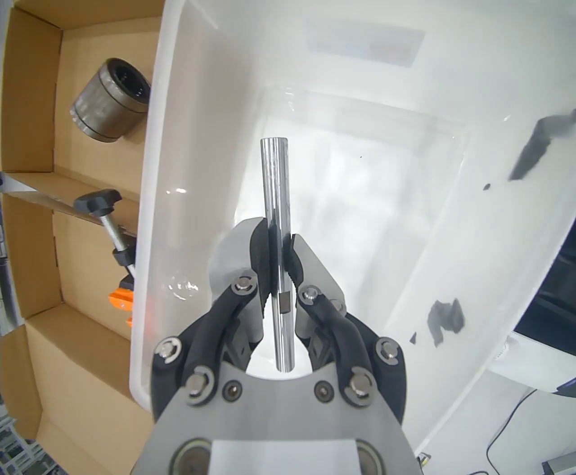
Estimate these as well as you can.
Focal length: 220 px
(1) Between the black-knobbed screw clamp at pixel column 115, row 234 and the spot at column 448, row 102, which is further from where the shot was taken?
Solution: the black-knobbed screw clamp at pixel column 115, row 234
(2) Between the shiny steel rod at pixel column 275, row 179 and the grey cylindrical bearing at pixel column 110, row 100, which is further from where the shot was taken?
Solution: the grey cylindrical bearing
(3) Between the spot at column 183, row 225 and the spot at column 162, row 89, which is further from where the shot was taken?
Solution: the spot at column 183, row 225
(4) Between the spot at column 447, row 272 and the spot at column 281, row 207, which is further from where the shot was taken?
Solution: the spot at column 447, row 272
